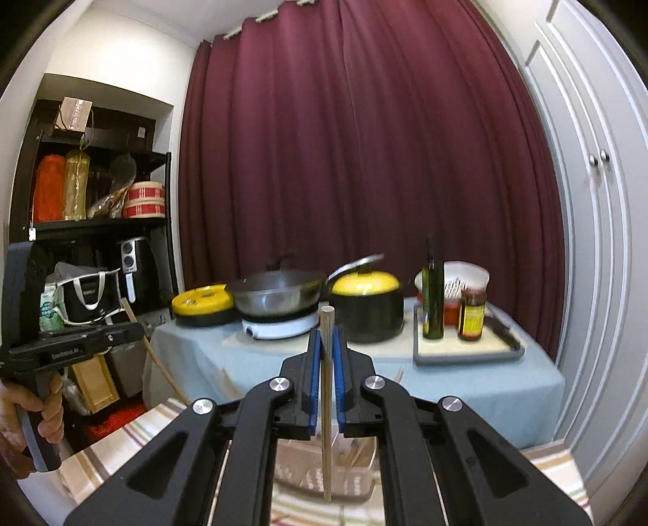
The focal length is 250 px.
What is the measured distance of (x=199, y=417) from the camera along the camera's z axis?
61 millimetres

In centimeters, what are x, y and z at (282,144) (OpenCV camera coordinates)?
(-20.2, -59.8, 101.8)

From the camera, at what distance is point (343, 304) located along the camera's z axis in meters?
0.64

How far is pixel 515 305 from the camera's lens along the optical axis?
2.412ft

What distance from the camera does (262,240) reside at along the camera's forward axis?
1.10 metres

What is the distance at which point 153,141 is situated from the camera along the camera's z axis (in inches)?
42.21

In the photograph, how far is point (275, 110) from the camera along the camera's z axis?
3.273 ft

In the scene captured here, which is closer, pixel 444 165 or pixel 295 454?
pixel 295 454

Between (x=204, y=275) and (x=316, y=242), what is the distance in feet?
2.06

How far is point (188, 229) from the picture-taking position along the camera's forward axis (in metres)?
1.14

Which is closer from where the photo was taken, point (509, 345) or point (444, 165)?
point (509, 345)

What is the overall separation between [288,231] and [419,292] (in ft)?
2.12

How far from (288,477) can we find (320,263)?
2.749 ft

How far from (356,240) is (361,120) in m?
0.51

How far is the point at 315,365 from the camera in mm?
95

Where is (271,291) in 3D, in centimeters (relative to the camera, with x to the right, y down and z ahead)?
(-14.1, 4.3, 63.6)

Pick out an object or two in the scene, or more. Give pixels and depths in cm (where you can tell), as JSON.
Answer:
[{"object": "basket", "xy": [291, 469], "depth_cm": 29.6}, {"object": "wok", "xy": [279, 295], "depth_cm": 64.8}, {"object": "blue-covered table", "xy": [465, 380], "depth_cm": 43.6}, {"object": "upright chopstick", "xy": [327, 445]}, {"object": "oil bottle", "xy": [433, 300], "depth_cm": 55.6}, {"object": "yellow-lidded pot", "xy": [366, 303], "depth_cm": 61.4}]

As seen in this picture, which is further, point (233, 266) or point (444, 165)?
point (233, 266)
